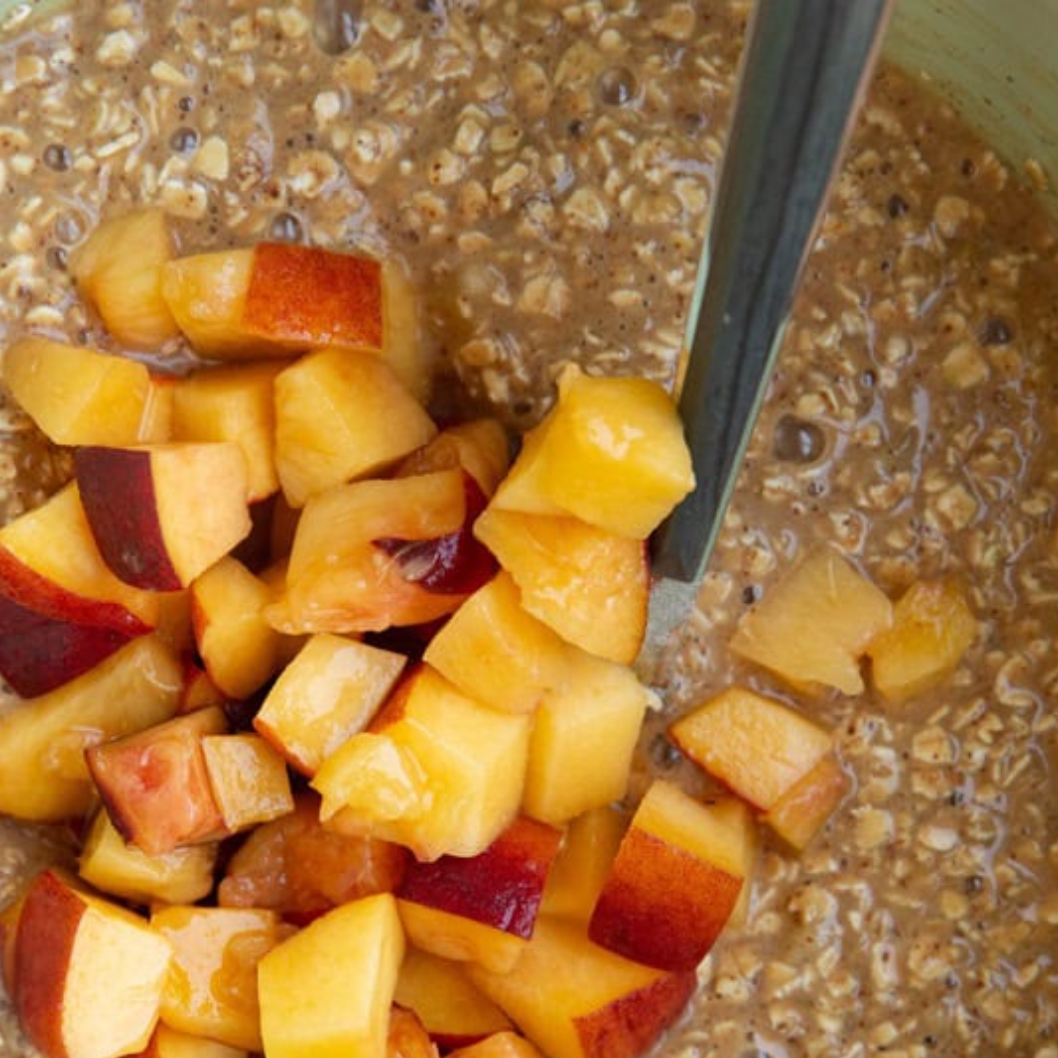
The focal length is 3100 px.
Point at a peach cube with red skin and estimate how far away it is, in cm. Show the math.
Position in the image: (294, 306)
Endpoints: (161, 288), (421, 322)
Apparent size = sqrt((421 - 161)**2 + (322 - 288)**2) = 262 px
True size ~ 2.9 cm
Distance = focal length * true size / apparent size = 3100 * 2.9 / 262 = 34.3 cm
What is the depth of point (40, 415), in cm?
34.6
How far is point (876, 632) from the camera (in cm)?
34.8
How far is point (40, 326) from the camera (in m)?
0.349
